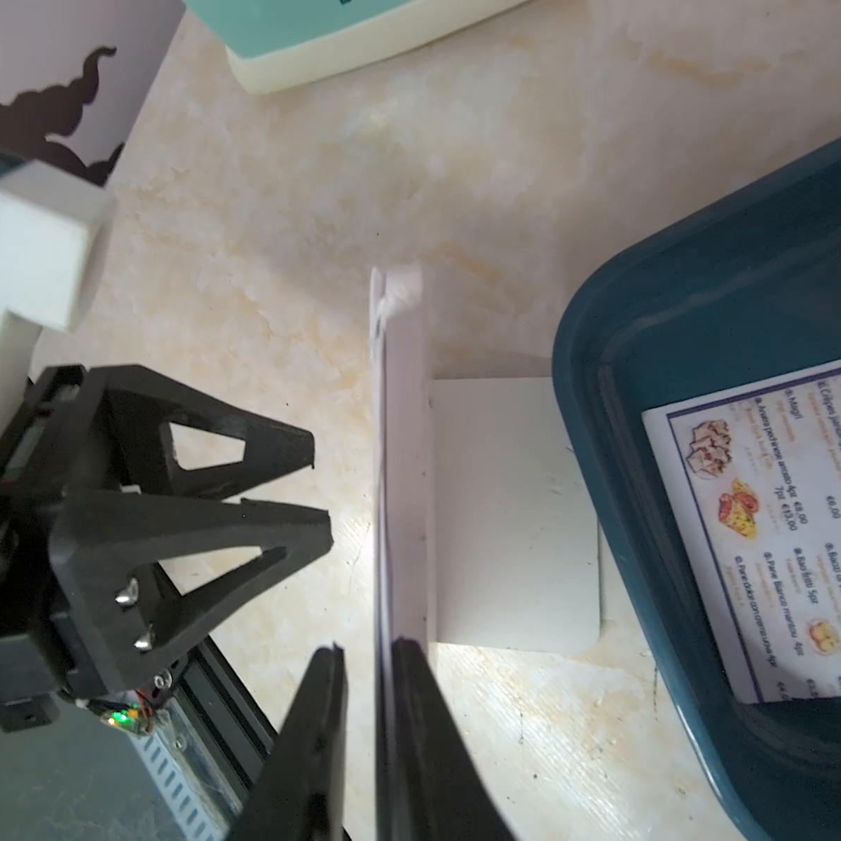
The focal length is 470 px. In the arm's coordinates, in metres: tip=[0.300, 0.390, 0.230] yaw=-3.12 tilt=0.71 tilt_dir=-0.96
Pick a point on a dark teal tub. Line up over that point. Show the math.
Dark teal tub: pixel (730, 255)
Spot straight below the gripper: (520, 532)
Error right in the image ≈ 0.106 m
Error up in the image ≈ 0.133 m
Image right, in the arm's axes = (cos(yaw), sin(yaw)) = (cos(-3.12), sin(-3.12)) = (-1.000, -0.022)
Image up, in the arm's axes = (-sin(yaw), cos(yaw)) = (0.022, -1.000)
Move = error right · image right + error up · image up = 0.106 · (-1.000, -0.022) + 0.133 · (0.022, -1.000) = (-0.103, -0.135) m
Goal = tip + move = (0.300, 0.390) + (-0.103, -0.135) = (0.197, 0.255) m
Distance to move = √((-0.103)² + (-0.135)²) = 0.170 m
Lined up already (within 0.02 m)? 0.170 ≥ 0.02, so no
